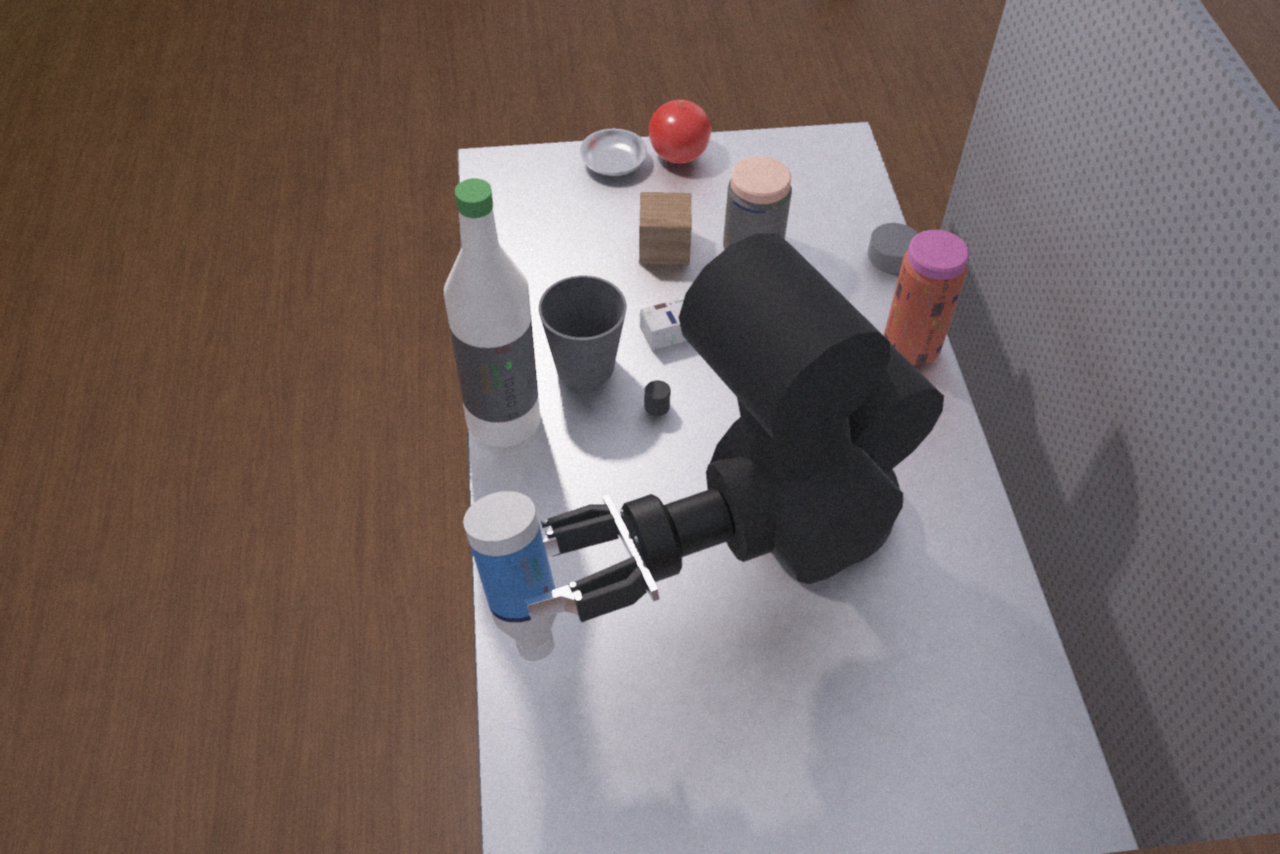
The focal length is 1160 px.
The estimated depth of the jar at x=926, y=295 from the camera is 1149 millimeters.
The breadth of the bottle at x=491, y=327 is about 72 millimeters.
